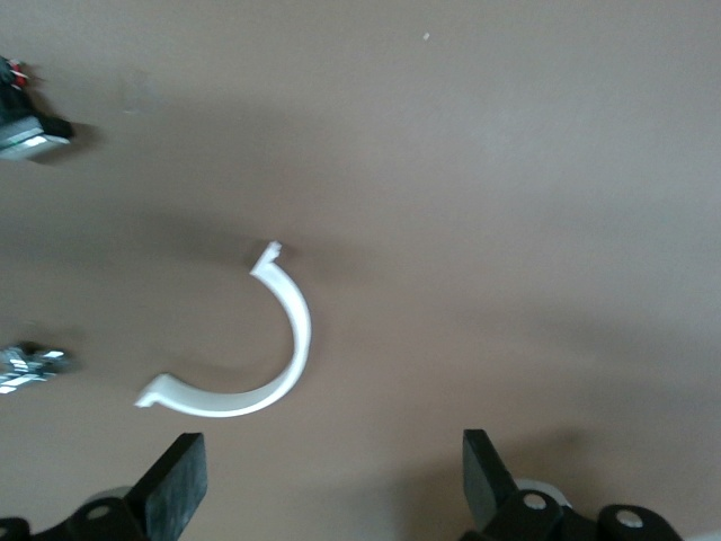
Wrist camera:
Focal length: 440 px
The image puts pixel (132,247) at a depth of 36 centimetres.
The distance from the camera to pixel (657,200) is 36 centimetres.
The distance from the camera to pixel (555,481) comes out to 46 centimetres.
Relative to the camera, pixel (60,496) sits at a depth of 45 centimetres.
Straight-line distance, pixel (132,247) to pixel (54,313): 10 centimetres.
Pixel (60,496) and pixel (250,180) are 39 centimetres apart.
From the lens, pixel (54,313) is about 38 centimetres away.
